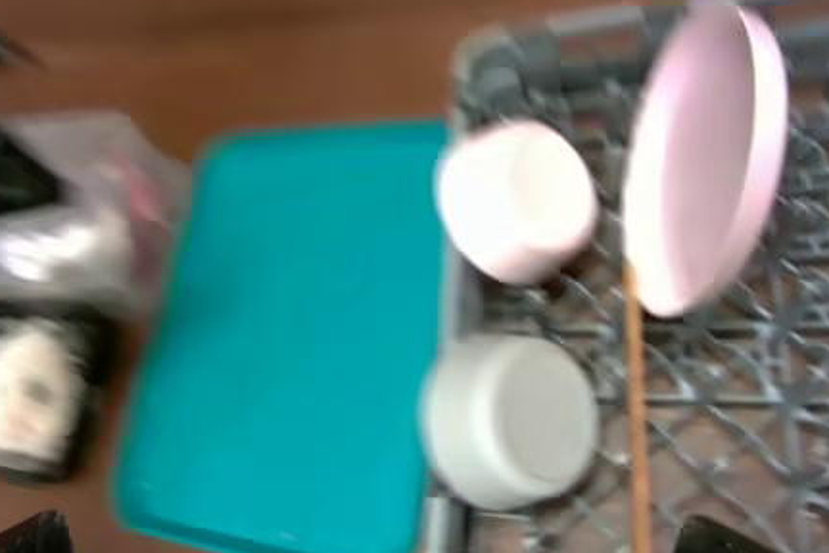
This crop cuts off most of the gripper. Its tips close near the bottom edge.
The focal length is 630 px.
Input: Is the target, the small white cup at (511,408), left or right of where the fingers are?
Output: right
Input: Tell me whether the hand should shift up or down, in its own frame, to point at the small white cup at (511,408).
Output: down
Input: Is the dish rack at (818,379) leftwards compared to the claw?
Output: no
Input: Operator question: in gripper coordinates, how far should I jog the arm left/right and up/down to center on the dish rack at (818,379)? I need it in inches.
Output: right 11.6 inches; down 5.4 inches
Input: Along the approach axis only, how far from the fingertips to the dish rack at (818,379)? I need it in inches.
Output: 11.3 inches
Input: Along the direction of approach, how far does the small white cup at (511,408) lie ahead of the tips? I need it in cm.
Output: 24.9 centimeters
